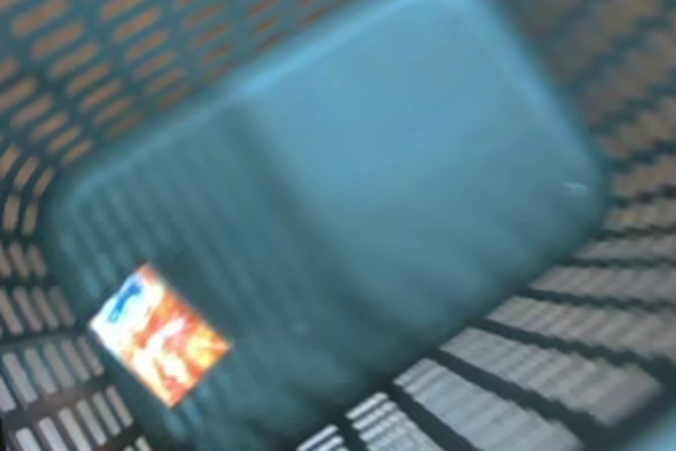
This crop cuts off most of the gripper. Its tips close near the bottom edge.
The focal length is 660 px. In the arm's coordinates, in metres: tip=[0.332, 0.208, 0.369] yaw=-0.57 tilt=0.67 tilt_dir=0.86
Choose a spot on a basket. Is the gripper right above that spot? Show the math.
Basket: at (503, 103)
Spot straight below the gripper: (273, 359)
Offset right in the image ≈ 0.164 m
Offset up in the image ≈ 0.185 m
Image right, in the arm's axes = (cos(yaw), sin(yaw)) = (cos(-0.57), sin(-0.57)) = (0.842, -0.540)
Image up, in the arm's axes = (-sin(yaw), cos(yaw)) = (0.540, 0.842)
Move = offset right * image right + offset up * image up = 0.164 * (0.842, -0.540) + 0.185 * (0.540, 0.842) = (0.238, 0.067) m
Target = tip + move = (0.332, 0.208) + (0.238, 0.067) = (0.570, 0.275) m
Length of the move = sqrt(0.238^2 + 0.067^2) = 0.247 m
Lined up (within 0.02 m)? 0.247 >= 0.02, so no
